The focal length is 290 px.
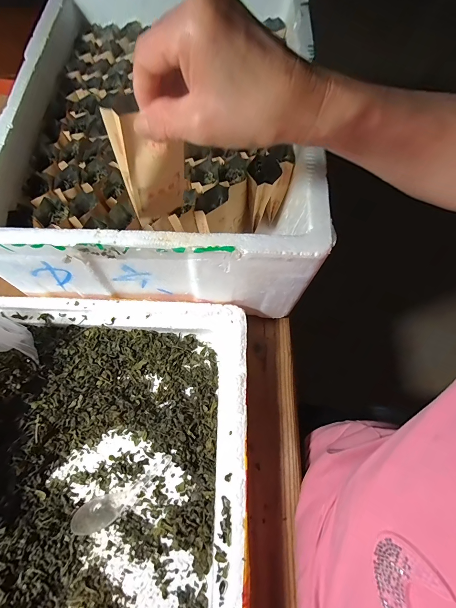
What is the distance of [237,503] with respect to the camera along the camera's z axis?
0.28m

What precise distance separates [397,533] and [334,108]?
25.7 centimetres

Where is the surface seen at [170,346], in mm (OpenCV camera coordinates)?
(-77, 59, 362)

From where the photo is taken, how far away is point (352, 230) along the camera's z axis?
928 millimetres

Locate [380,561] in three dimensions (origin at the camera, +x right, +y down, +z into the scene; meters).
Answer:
(0.093, 0.161, 0.172)

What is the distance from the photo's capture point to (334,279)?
3.356 feet

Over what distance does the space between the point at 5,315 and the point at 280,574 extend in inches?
17.82

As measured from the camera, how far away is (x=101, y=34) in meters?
0.47

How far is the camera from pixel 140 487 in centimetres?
29.8

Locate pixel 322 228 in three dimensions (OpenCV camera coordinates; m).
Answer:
(0.087, -0.067, 0.287)

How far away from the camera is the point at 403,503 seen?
0.588 feet

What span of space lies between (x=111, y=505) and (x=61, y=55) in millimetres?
593

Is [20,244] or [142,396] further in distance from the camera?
[142,396]

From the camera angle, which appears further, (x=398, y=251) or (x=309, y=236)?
(x=398, y=251)

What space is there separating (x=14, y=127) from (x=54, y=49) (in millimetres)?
161

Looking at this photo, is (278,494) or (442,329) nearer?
(278,494)

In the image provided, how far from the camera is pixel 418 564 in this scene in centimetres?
15.9

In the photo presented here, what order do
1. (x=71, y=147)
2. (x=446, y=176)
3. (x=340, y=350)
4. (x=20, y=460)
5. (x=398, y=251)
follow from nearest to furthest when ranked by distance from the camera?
(x=446, y=176) → (x=20, y=460) → (x=71, y=147) → (x=398, y=251) → (x=340, y=350)

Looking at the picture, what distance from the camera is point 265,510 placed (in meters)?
0.32

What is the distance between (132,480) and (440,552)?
0.900 feet

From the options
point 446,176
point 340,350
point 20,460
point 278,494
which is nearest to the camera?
point 446,176

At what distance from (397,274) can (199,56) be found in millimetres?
940

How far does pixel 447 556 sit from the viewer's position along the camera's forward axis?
0.15 metres
